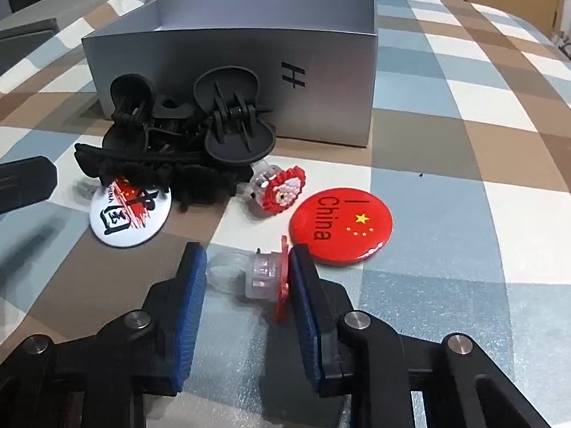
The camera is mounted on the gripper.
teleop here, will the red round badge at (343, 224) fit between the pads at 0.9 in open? No
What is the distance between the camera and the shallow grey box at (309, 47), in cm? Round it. Looks like 16 cm.
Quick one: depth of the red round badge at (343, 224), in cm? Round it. Roughly 14 cm from the viewpoint.
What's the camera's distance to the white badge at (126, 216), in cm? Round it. It's about 15 cm away.
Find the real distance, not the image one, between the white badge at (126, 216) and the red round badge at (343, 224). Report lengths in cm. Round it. Just about 10 cm.
